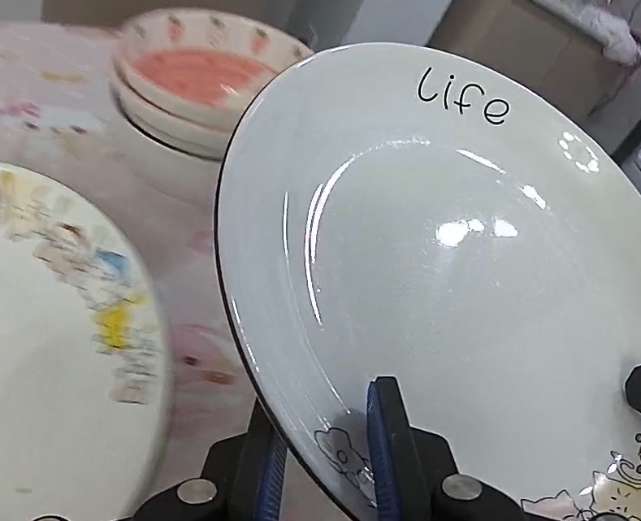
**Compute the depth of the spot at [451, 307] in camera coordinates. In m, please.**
It's about 0.169 meters away.

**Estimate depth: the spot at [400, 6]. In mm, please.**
The depth is 1174 millimeters.

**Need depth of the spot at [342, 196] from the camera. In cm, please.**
16.8 centimeters from the camera.

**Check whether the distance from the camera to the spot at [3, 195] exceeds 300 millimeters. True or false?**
false

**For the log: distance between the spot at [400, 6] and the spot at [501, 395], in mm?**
My estimate is 1246 millimeters.

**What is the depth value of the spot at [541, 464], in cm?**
14.6 centimeters.

